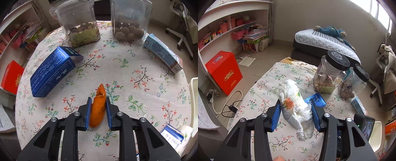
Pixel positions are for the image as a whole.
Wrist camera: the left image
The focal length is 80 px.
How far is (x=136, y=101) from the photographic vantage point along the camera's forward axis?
0.121 meters

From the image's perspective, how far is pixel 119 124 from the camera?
6.6 cm

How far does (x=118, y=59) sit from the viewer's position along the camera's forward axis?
15.7 cm

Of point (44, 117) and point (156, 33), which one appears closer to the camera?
point (44, 117)

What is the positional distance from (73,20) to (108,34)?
0.368 ft

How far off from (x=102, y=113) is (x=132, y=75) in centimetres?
9.2

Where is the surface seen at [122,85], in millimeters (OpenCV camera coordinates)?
(43, 8, 136)

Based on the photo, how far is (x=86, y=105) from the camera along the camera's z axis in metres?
0.095

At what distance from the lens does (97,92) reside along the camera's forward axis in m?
0.121

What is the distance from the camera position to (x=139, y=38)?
0.164 meters

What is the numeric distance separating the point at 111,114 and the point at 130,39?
18.8 cm

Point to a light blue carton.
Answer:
(162, 52)

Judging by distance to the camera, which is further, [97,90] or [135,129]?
[97,90]

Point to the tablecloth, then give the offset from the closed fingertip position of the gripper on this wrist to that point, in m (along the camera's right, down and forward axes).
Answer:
(123, 77), offset (0.046, -0.044, 0.012)

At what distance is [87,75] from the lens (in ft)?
0.500

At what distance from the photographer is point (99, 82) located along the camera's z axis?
0.471 feet

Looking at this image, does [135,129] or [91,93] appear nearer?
[135,129]

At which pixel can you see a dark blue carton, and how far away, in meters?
[52, 71], 0.119 meters

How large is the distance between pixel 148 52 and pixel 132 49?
0.045 metres

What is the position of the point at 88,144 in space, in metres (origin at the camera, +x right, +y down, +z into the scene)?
(-0.018, 0.115, 0.100)
